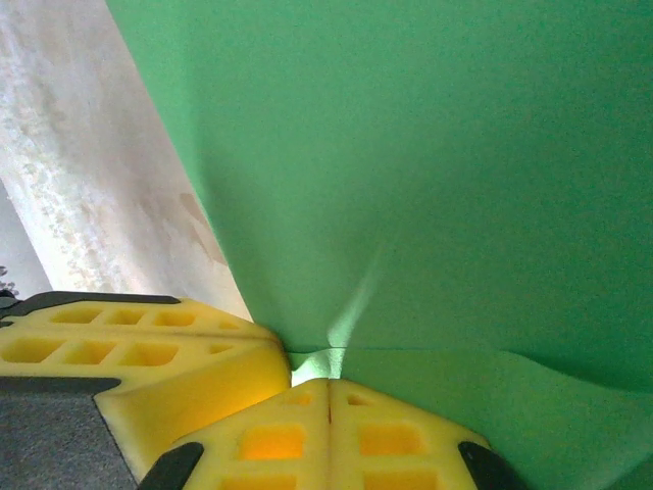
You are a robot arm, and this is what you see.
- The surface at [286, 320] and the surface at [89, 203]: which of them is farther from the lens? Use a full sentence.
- Looking at the surface at [286, 320] and the surface at [89, 203], the one further back is the surface at [89, 203].
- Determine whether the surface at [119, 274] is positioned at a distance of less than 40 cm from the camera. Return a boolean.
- true
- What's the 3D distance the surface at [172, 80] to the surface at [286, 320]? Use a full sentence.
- Going straight from the surface at [172, 80] to the surface at [286, 320] covers 6.3 cm.
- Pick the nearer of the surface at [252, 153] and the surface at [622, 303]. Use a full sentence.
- Between the surface at [252, 153] and the surface at [622, 303], the one more in the foreground is the surface at [622, 303].
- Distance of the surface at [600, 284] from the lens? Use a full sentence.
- The estimated depth of the surface at [600, 284] from the camera is 4.2 cm.
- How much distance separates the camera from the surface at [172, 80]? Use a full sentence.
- The image puts the surface at [172, 80] at a depth of 9.3 cm.
